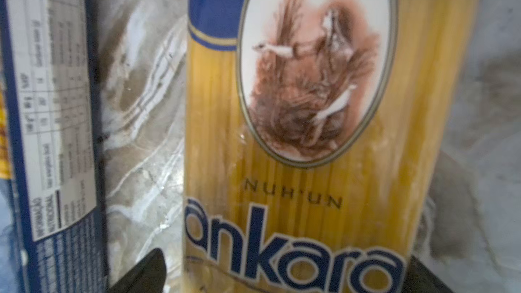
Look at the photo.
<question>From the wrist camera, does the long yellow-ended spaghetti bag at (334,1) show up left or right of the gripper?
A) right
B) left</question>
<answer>A</answer>
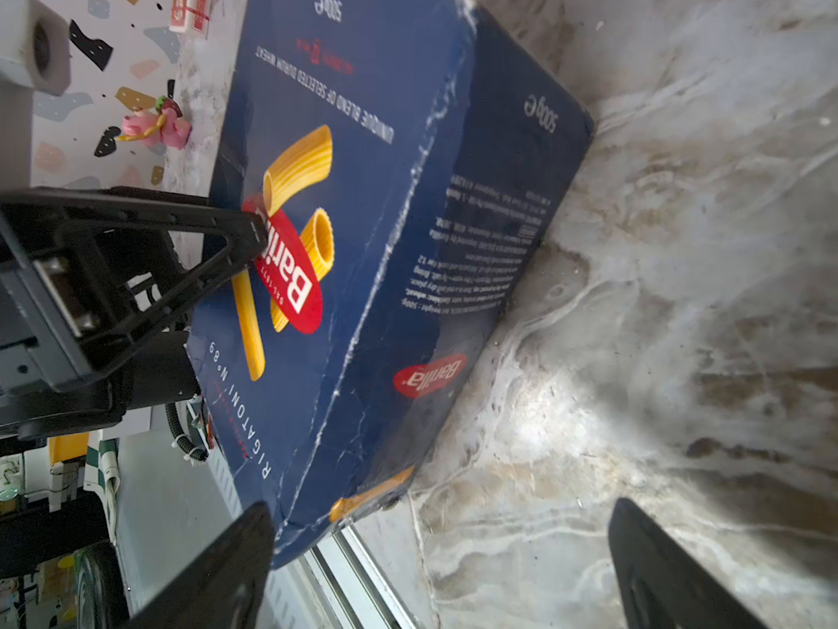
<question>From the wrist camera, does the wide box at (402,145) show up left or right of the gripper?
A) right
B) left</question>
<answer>B</answer>
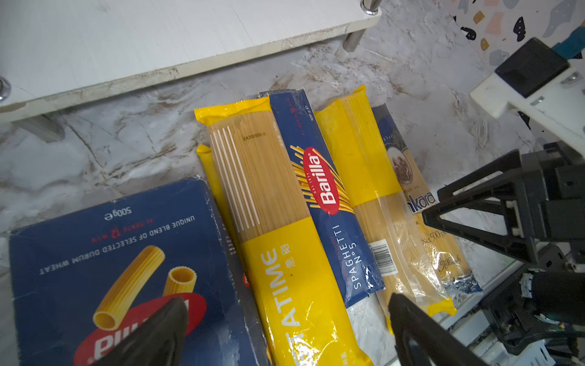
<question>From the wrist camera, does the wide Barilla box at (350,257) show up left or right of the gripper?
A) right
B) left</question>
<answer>A</answer>
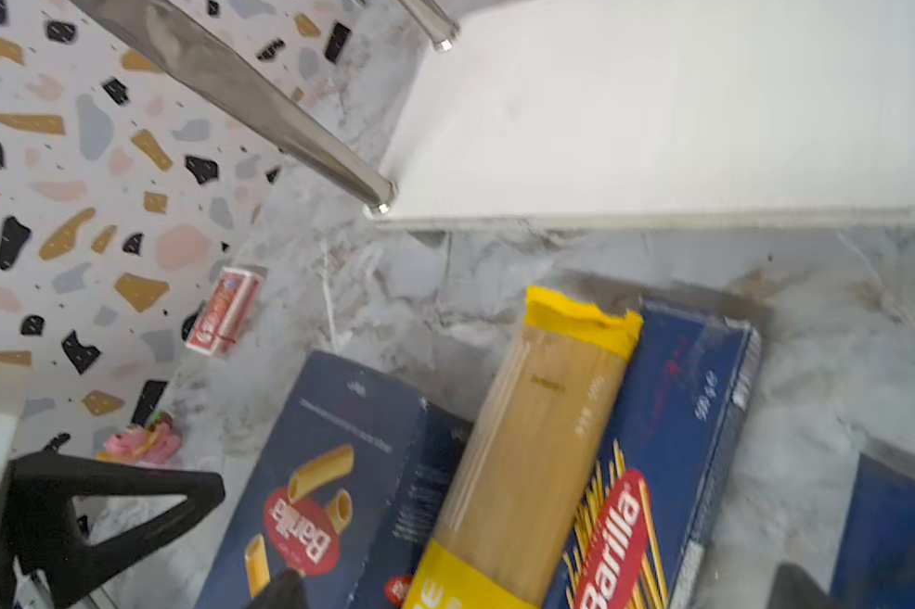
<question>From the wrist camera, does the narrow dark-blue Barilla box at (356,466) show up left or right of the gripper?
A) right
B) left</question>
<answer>B</answer>
